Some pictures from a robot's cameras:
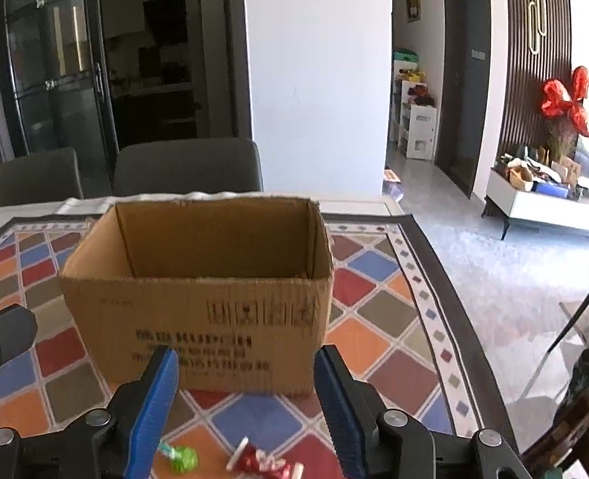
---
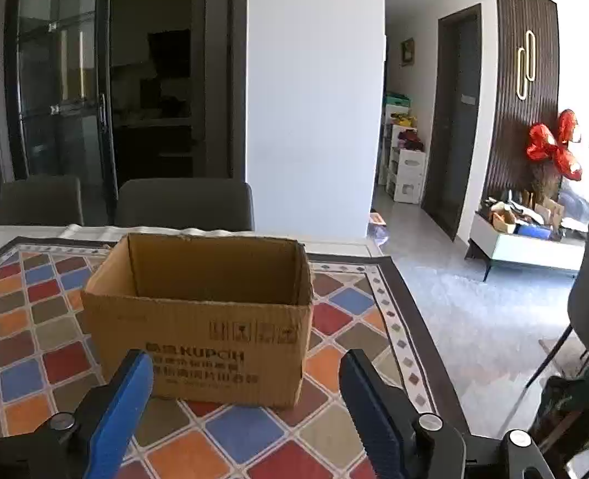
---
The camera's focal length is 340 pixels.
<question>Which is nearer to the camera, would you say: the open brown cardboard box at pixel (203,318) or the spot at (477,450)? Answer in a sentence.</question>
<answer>The spot at (477,450) is closest.</answer>
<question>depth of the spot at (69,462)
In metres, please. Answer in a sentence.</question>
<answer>Its depth is about 0.05 metres.</answer>
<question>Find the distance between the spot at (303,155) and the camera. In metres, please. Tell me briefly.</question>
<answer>1.49 metres, roughly.</answer>
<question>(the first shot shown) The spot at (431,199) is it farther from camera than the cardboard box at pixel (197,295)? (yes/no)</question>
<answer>yes</answer>
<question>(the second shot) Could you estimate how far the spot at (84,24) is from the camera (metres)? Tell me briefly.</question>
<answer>Close to 1.25 metres.</answer>
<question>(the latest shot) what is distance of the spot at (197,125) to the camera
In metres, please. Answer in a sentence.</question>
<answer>The depth is 1.64 metres.</answer>
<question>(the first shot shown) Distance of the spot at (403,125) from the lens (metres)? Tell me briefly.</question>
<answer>About 3.47 metres.</answer>
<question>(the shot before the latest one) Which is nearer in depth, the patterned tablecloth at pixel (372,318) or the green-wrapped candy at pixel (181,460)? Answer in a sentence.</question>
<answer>I'd say the green-wrapped candy.</answer>
